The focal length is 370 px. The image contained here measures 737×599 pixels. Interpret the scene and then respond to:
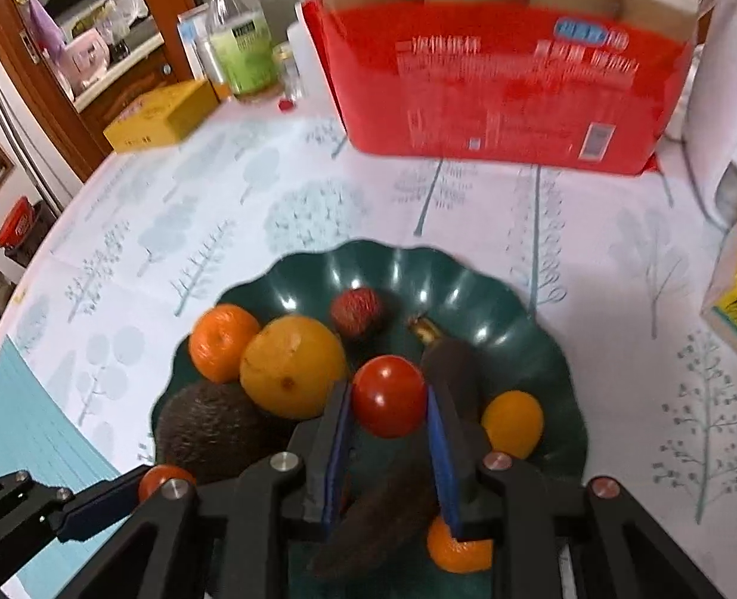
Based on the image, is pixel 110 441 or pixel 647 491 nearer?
pixel 647 491

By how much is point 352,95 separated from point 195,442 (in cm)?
25.2

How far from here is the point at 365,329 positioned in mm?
198

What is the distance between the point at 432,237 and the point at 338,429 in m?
0.183

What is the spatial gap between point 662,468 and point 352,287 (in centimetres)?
22.4

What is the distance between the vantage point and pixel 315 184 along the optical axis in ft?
0.995

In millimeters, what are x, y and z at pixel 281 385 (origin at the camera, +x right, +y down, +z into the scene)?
(-40, 39, 162)

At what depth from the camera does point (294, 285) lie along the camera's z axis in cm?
22.8

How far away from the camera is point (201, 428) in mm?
148

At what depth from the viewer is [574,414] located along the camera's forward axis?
0.152m

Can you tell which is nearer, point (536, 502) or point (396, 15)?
point (536, 502)

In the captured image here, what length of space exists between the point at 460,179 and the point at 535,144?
2.71 inches

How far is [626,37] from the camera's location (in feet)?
0.452

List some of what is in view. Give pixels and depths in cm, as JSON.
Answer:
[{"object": "blackened banana", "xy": [381, 512], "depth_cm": 13.9}, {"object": "dark green scalloped plate", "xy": [482, 292], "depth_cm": 19.7}, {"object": "large yellow-orange fruit", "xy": [291, 370], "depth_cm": 16.3}, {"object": "lychee", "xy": [357, 310], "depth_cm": 19.8}, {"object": "avocado", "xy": [208, 429], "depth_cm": 14.8}]

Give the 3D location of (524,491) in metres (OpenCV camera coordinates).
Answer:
(0.034, 0.043, 0.067)

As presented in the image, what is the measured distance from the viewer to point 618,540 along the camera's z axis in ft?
0.155

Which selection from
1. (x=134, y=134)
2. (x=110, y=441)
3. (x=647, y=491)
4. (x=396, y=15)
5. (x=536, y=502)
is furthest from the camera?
(x=134, y=134)

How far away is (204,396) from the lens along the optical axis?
157 millimetres
